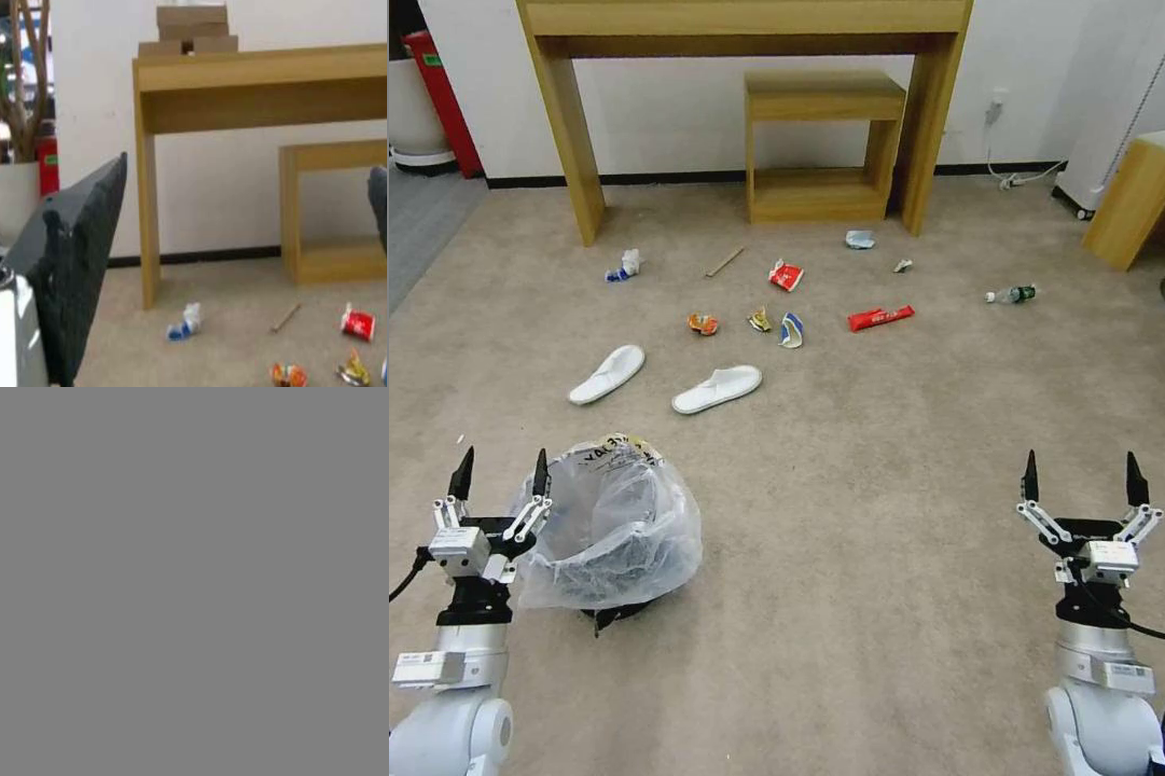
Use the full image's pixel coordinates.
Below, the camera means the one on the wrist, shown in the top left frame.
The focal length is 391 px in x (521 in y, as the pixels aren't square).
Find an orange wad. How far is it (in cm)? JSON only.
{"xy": [290, 377], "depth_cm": 98.4}
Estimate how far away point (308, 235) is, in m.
2.188
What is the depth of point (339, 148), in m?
1.700
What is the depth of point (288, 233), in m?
1.858
